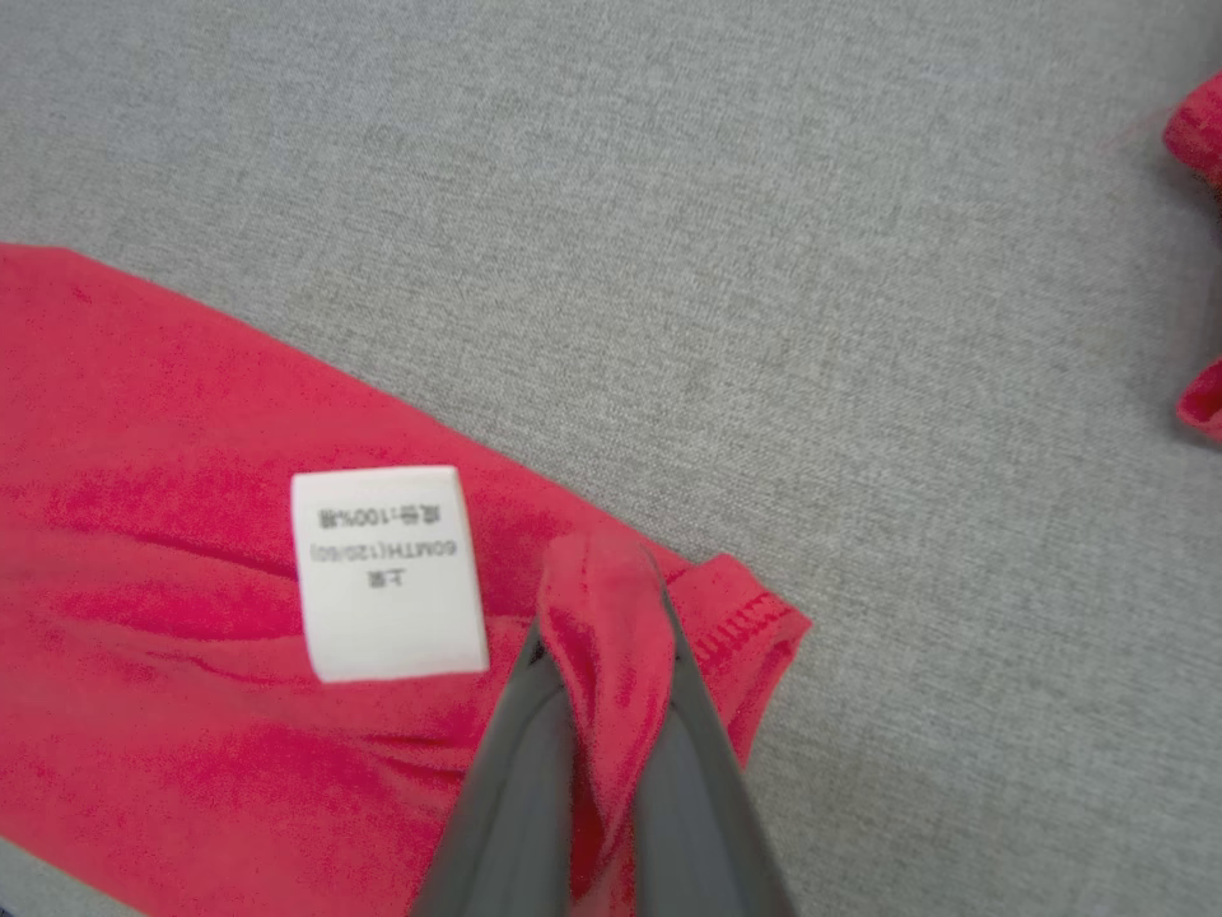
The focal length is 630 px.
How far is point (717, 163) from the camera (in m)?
0.155
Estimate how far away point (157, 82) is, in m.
0.184
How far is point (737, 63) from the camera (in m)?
0.163
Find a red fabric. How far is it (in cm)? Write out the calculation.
Location: (78, 424)
Edge pixels: (36, 854), (282, 345)
Size in the image = sqrt((282 - 36)**2 + (854 - 345)**2) = 565 px
Physical size ~ 12.2 cm
Depth = focal length * physical size / size in the image = 630 * 12.2 / 565 = 13.6 cm
